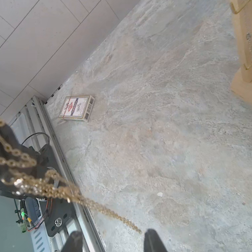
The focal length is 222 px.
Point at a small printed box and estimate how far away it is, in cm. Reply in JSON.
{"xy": [77, 108], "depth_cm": 55.9}
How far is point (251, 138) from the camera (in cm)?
32.5
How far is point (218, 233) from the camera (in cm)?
29.9
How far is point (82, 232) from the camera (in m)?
0.422
